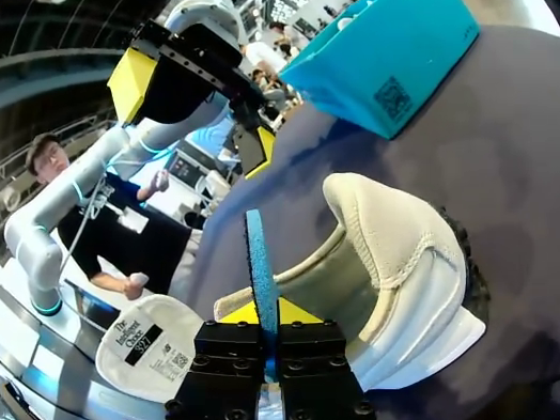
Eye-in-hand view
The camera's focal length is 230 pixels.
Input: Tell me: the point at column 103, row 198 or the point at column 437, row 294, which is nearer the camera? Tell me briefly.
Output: The point at column 437, row 294 is closer.
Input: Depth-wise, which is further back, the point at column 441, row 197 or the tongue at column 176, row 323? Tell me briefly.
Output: The point at column 441, row 197 is the farther one.
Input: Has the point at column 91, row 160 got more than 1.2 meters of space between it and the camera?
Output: no
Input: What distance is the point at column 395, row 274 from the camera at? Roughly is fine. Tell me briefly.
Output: About 0.07 meters from the camera.
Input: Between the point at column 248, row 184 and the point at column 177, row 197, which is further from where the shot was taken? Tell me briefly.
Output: That's the point at column 177, row 197.
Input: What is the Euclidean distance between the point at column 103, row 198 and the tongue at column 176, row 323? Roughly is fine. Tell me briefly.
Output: Just about 1.00 meters.
